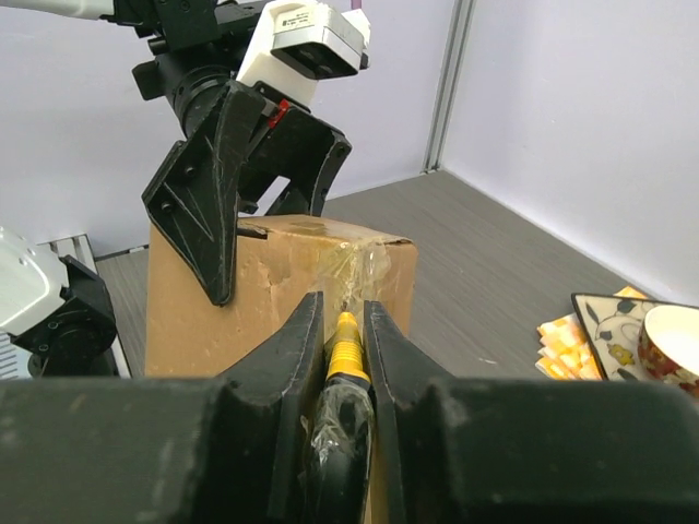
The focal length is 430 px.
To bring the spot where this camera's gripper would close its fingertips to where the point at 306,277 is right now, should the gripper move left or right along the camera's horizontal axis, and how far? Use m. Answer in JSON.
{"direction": "left", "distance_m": 0.020}

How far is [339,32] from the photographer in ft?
0.796

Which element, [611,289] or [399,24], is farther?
[399,24]

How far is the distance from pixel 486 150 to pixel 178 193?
760 millimetres

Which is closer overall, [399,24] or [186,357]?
[186,357]

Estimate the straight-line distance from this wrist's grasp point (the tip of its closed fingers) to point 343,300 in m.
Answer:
0.056

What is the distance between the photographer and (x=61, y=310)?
35.3 centimetres

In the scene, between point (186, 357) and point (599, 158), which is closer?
point (186, 357)

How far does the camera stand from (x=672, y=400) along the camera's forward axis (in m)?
0.034

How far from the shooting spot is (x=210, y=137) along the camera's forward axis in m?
0.245

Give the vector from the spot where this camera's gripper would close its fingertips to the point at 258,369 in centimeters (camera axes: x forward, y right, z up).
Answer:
(-6.3, -1.6, -0.4)

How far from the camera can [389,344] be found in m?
0.102

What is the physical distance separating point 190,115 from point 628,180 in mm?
672

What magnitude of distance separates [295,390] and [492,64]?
88.7 centimetres

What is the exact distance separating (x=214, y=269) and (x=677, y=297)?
0.719 metres

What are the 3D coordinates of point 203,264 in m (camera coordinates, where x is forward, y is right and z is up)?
(0.251, -0.087, -0.002)

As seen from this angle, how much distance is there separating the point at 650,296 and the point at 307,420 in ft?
2.464

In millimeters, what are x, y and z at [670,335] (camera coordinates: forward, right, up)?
(479, 361, -84)

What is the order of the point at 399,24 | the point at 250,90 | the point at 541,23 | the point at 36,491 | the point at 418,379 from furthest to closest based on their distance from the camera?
the point at 399,24
the point at 541,23
the point at 250,90
the point at 418,379
the point at 36,491

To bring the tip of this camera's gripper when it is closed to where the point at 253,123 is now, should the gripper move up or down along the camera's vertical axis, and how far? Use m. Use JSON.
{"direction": "up", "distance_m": 0.098}

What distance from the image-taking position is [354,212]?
0.788 meters

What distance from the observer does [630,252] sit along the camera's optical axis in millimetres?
703

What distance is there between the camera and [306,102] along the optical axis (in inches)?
11.53

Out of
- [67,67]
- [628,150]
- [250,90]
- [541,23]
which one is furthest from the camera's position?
[541,23]

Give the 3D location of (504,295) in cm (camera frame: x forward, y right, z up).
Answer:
(63.6, 22.8, -5.0)

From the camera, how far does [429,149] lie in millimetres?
982

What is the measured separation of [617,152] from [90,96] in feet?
2.578
